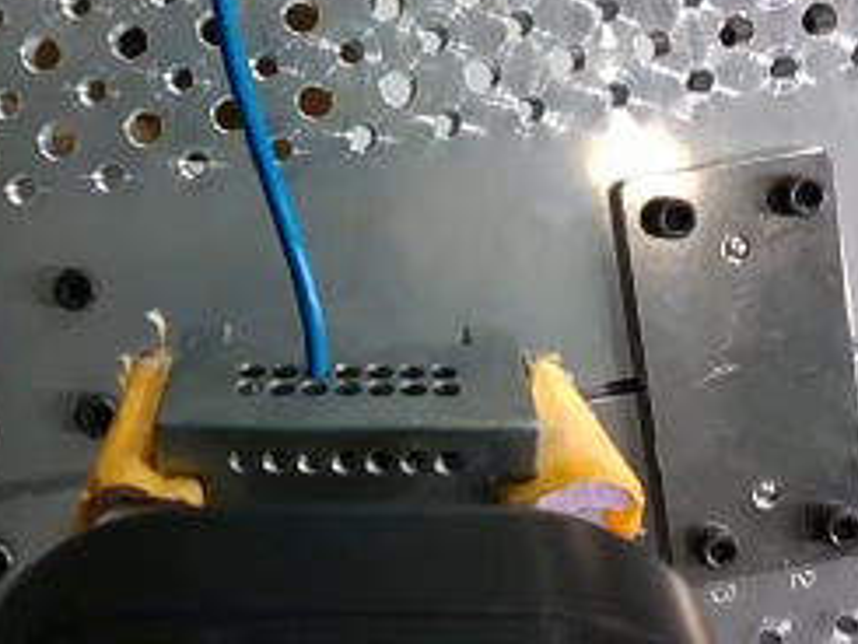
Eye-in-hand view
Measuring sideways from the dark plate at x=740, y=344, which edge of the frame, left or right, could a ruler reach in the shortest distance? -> right
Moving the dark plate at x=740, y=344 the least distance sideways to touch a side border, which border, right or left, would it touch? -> right
